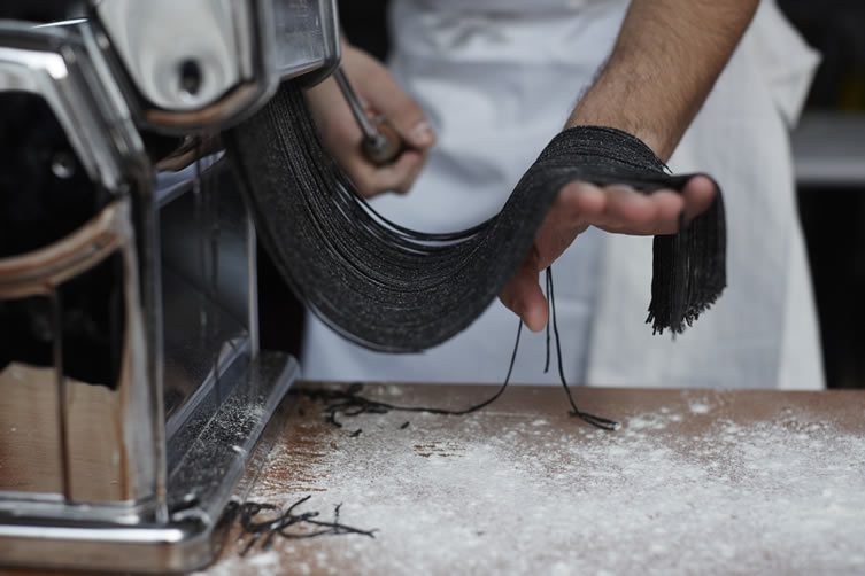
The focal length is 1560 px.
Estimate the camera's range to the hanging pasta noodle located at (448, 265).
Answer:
37.5 inches
